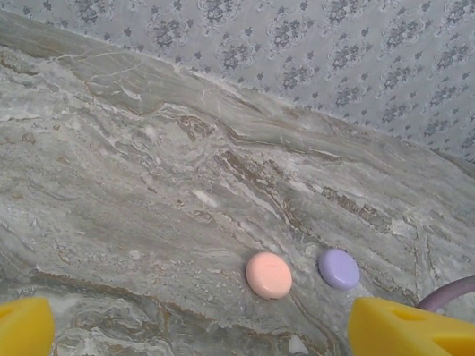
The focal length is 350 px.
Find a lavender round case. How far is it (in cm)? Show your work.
Pixel: (339, 268)
Endpoints: (329, 250), (349, 290)
Apparent size = √((349 - 329)² + (290 - 250)²) = 45 px
True size ≈ 4.8 cm
Distance from the camera = focal length · true size / apparent size = 350 · 4.8 / 45 = 37.3 cm
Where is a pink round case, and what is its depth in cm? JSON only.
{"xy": [269, 275], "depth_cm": 35.3}
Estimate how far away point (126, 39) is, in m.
0.55
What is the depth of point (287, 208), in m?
0.45
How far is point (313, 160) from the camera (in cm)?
54.1
